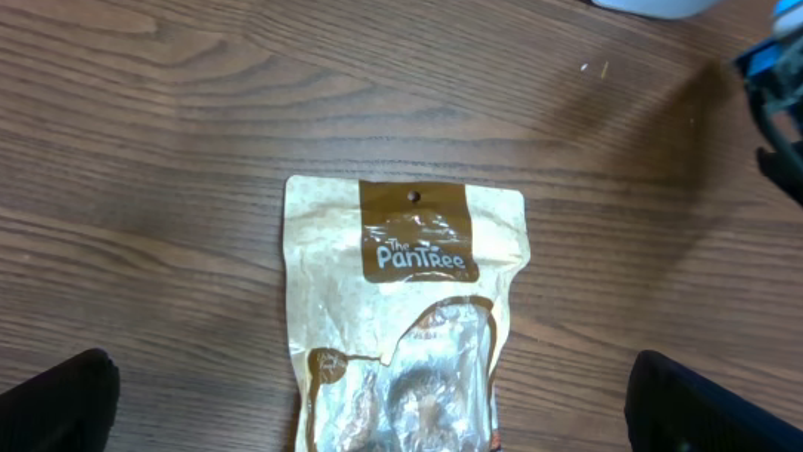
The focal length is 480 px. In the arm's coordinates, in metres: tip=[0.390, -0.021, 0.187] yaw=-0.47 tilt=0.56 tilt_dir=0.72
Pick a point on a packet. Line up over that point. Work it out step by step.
Packet: at (405, 251)
Going straight down, the gripper lands at: (289, 285)
Error right in the image ≈ 0.069 m
Error up in the image ≈ 0.021 m
Image right, in the arm's axes = (cos(yaw), sin(yaw)) = (cos(-0.47), sin(-0.47)) = (0.892, -0.453)
Image up, in the arm's axes = (-sin(yaw), cos(yaw)) = (0.453, 0.892)
Move = error right × image right + error up × image up = 0.069 × (0.892, -0.453) + 0.021 × (0.453, 0.892) = (0.071, -0.013) m
Target = tip + move = (0.390, -0.021) + (0.071, -0.013) = (0.461, -0.034) m
Distance to move = √(0.071² + (-0.013)²) = 0.072 m
Lined up to begin with (within 0.02 m)? 0.072 ≥ 0.02, so no
